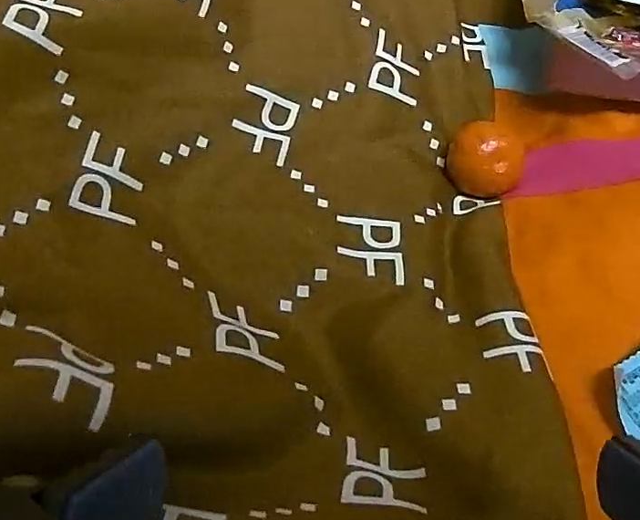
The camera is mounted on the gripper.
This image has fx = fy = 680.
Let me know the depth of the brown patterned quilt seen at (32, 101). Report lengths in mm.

215 millimetres

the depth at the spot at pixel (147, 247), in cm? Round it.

23 centimetres

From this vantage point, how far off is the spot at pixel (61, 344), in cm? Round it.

16 centimetres

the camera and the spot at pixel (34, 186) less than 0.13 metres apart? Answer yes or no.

No

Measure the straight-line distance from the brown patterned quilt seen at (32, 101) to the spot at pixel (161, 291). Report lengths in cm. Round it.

8 centimetres

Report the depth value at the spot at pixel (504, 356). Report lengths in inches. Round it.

9 inches

